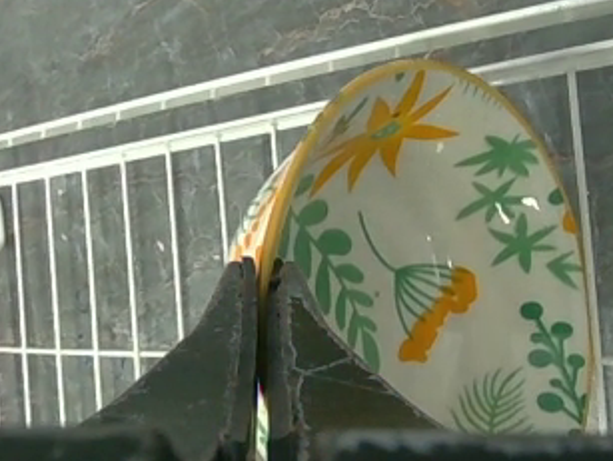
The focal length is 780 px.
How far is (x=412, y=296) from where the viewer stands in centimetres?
20.5

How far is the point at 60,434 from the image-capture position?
35 millimetres

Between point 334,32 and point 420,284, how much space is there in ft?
0.48

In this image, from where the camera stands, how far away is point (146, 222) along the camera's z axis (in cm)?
38.1

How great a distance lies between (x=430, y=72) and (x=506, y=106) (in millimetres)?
26

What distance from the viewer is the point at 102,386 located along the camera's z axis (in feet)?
1.33

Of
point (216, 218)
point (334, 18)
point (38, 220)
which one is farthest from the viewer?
point (38, 220)

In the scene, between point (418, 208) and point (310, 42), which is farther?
point (310, 42)

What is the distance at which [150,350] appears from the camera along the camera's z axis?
1.256 ft

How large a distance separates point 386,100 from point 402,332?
59 millimetres

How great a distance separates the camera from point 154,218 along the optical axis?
378 millimetres

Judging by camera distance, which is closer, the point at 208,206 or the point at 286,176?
the point at 286,176

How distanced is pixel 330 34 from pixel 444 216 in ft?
0.45

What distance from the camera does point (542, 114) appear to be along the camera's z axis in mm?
272

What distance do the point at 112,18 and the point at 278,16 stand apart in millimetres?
104

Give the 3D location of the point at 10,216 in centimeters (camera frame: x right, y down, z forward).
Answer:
(-17.0, -0.8, 44.1)

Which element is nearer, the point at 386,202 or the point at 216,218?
the point at 386,202

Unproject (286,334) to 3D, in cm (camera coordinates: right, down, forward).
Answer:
(-0.3, 1.4, 10.6)

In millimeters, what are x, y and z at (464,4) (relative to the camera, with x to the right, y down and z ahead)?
(58, -83, 285)

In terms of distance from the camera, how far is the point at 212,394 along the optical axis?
86mm

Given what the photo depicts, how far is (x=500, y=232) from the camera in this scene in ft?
0.70

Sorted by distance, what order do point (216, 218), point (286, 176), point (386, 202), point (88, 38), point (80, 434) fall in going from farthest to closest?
point (88, 38) → point (216, 218) → point (386, 202) → point (286, 176) → point (80, 434)

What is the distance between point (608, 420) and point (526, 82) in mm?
118
